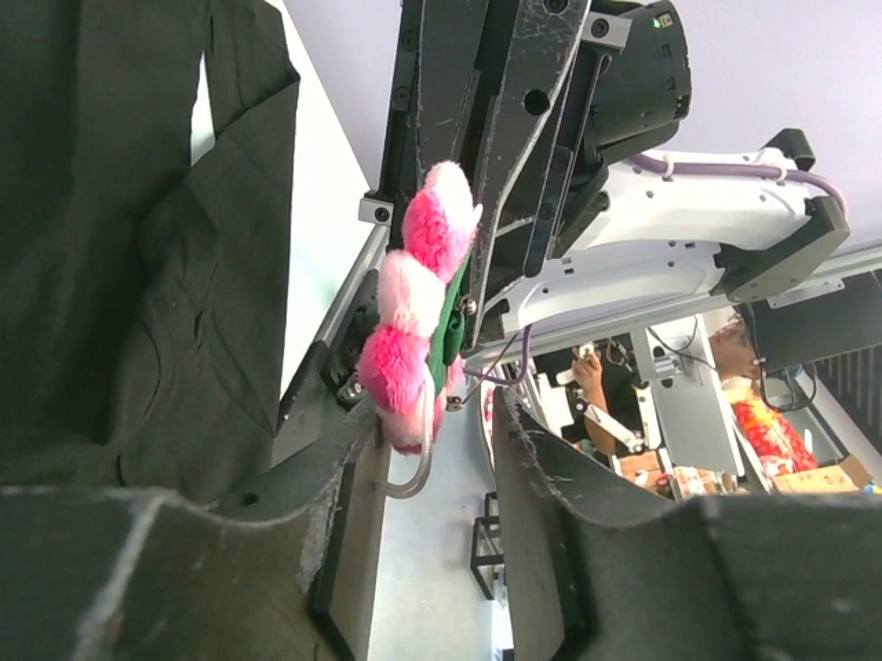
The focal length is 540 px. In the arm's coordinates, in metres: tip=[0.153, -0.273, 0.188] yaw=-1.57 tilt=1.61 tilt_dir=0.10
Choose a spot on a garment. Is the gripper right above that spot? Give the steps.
Garment: at (145, 260)
Going straight down, the gripper lands at: (4, 516)
Error right in the image ≈ -0.011 m, after correcting for the viewing angle (in raw pixels, the point is right of the landing spot)
Error up in the image ≈ 0.141 m
Image right, in the arm's axes = (cos(yaw), sin(yaw)) = (cos(-1.57), sin(-1.57)) = (0.001, -1.000)
Image up, in the arm's axes = (-sin(yaw), cos(yaw)) = (1.000, 0.001)
Move = error right × image right + error up × image up = -0.011 × (0.001, -1.000) + 0.141 × (1.000, 0.001) = (0.141, 0.011) m
Target = tip + move = (0.153, -0.273) + (0.141, 0.011) = (0.294, -0.262) m
Distance to move = √(0.141² + 0.011²) = 0.141 m
Lined up (within 0.02 m)? 0.141 ≥ 0.02, so no
